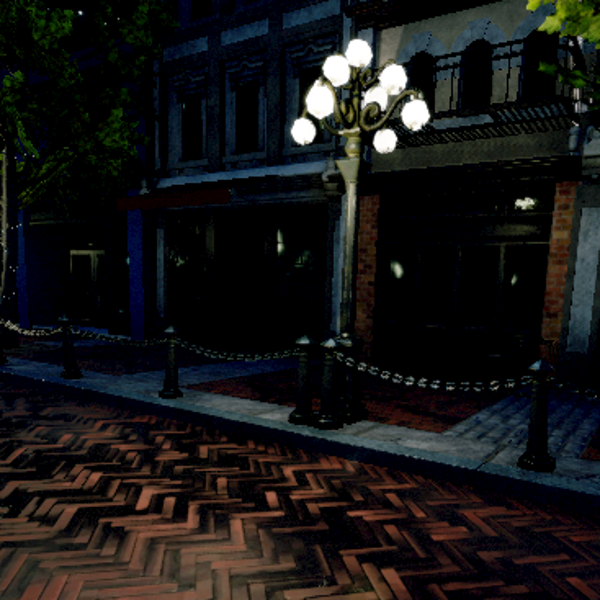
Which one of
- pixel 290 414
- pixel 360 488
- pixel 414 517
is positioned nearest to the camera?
pixel 414 517

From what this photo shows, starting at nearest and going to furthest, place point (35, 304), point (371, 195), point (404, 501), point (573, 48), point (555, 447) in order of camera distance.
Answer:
point (404, 501), point (555, 447), point (573, 48), point (371, 195), point (35, 304)

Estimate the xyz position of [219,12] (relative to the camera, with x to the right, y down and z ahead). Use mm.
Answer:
(-1590, -5880, 12302)

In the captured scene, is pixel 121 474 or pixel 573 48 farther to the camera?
pixel 573 48

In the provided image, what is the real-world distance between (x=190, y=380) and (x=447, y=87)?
20.9 feet

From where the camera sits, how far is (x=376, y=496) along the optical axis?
3.63m

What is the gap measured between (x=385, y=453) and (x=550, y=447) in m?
1.59

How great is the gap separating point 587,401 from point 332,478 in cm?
460

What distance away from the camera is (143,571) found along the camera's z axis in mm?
2598

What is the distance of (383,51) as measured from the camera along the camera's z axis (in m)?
9.91

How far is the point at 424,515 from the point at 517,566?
76 centimetres

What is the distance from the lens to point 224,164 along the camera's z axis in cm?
1206

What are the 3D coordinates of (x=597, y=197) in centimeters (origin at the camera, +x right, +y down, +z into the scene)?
(424, -142, 739)

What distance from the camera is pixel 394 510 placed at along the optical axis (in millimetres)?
3368

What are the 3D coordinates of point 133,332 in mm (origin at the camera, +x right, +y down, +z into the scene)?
(-3993, 899, 13159)

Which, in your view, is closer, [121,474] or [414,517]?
[414,517]

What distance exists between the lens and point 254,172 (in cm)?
1112

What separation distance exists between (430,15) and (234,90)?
431 cm

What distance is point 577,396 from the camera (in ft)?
23.3

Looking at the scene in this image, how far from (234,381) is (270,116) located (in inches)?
229

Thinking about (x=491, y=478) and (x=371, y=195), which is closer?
(x=491, y=478)

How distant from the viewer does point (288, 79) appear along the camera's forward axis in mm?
11077

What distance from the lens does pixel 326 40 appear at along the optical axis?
10.6m
